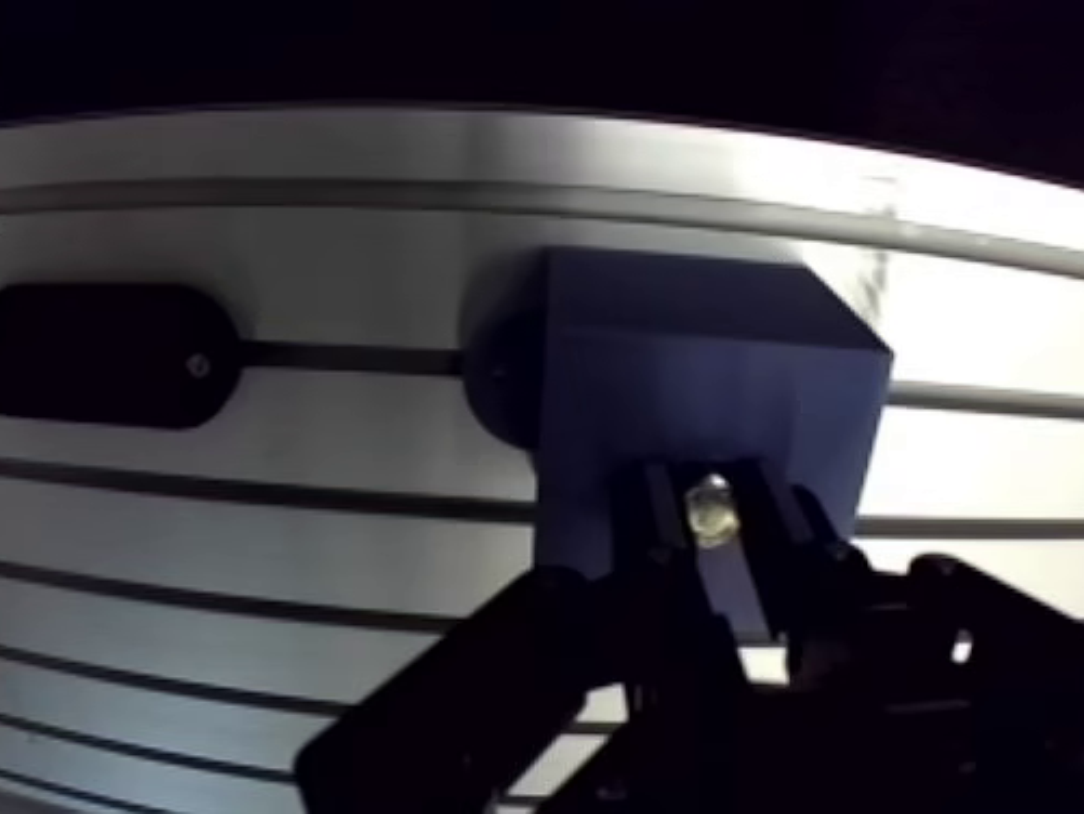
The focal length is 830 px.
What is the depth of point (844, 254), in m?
0.227
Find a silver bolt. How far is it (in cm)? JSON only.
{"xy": [719, 529], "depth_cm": 17.2}
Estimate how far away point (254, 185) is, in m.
0.224
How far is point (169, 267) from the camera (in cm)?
22.9
